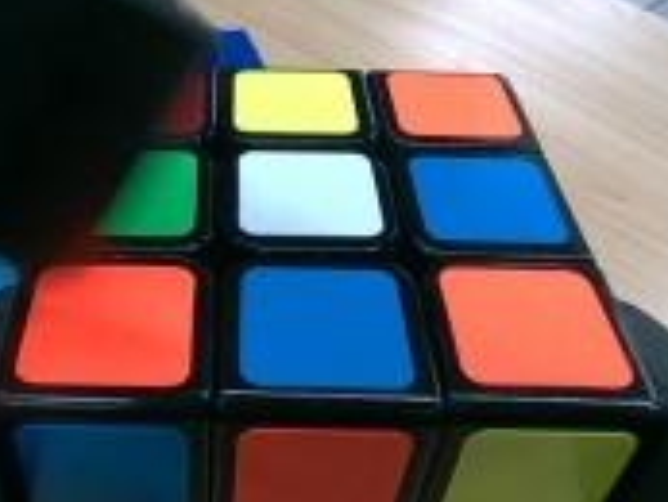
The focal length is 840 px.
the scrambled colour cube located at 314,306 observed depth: 7.0cm.
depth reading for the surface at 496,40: 42.1cm.
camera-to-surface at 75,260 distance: 7.0cm.
